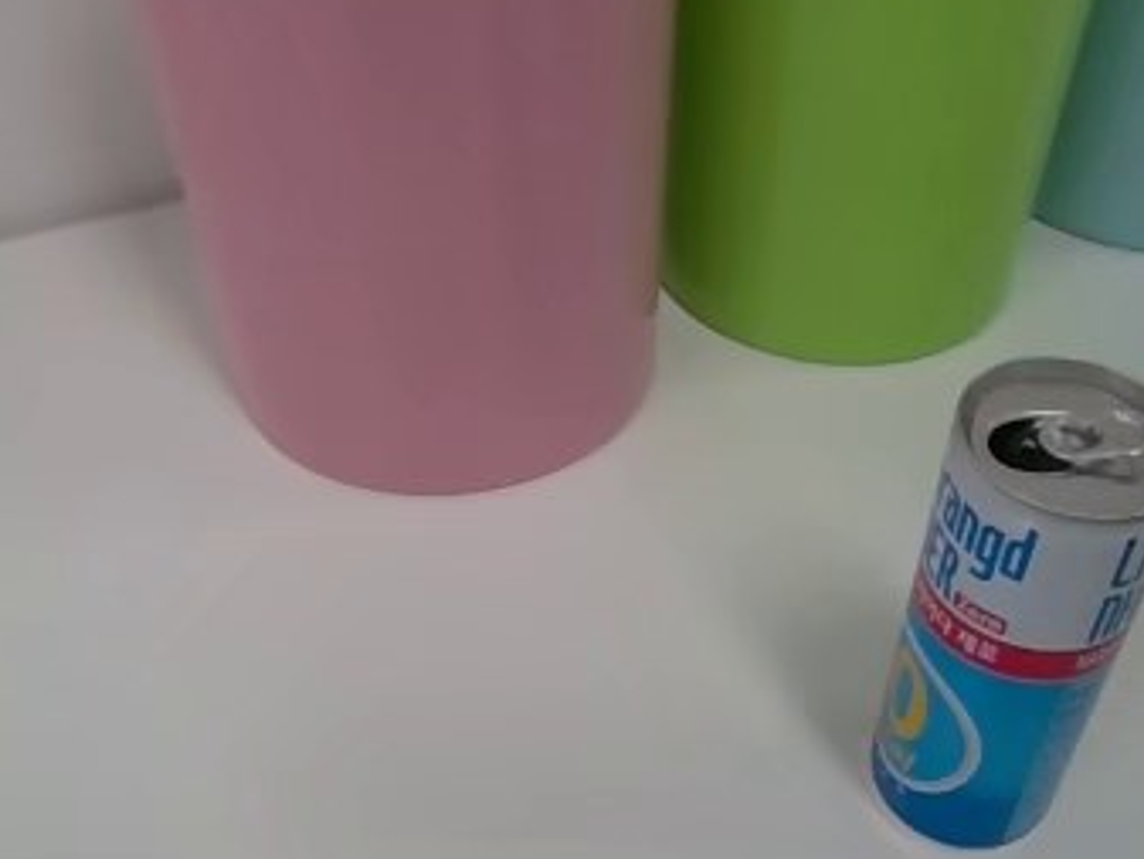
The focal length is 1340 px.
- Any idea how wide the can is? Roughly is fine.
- 0.05 m
